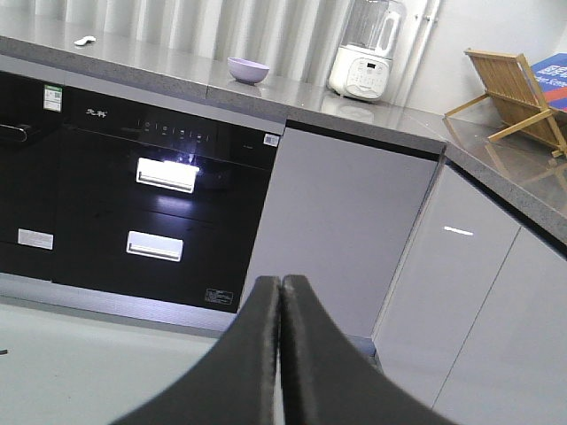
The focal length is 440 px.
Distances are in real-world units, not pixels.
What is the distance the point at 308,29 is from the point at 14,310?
4.761 ft

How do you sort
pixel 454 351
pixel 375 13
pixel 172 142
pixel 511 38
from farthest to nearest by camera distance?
pixel 511 38 → pixel 375 13 → pixel 172 142 → pixel 454 351

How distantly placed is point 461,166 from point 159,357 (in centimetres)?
107.2

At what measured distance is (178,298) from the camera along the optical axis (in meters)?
1.456

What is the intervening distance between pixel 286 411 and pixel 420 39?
189.3cm

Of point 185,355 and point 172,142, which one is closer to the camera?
point 172,142

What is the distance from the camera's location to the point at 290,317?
9.7 cm

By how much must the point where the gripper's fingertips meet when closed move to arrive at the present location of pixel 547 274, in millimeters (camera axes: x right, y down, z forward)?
(479, 103, 690)

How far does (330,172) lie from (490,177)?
442 mm

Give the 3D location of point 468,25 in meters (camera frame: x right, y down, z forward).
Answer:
(0.736, -0.702, 1.772)

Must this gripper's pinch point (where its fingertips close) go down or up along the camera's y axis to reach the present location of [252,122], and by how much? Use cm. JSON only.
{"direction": "up", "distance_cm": 24.7}

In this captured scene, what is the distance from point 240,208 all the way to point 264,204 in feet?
0.241

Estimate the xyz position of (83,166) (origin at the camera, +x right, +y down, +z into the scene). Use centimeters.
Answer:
(-57.1, -9.9, 126.7)

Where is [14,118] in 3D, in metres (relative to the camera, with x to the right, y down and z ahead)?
(-0.724, -0.223, 1.195)

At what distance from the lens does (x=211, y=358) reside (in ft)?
0.254

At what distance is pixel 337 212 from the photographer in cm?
136.9

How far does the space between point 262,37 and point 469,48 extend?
837mm

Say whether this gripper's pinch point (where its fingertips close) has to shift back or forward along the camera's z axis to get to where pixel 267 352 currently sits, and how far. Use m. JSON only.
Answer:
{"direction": "back", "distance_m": 0.040}

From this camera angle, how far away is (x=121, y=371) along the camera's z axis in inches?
52.30

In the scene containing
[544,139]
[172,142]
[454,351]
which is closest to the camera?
[454,351]

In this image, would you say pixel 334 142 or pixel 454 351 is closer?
pixel 454 351

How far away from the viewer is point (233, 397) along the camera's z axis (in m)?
0.065

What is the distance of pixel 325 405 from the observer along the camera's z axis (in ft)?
0.207

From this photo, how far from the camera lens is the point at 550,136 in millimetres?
1473

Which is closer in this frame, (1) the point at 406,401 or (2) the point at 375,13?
(1) the point at 406,401

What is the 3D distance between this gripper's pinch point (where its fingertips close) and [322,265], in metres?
1.341

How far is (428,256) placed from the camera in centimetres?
127.6
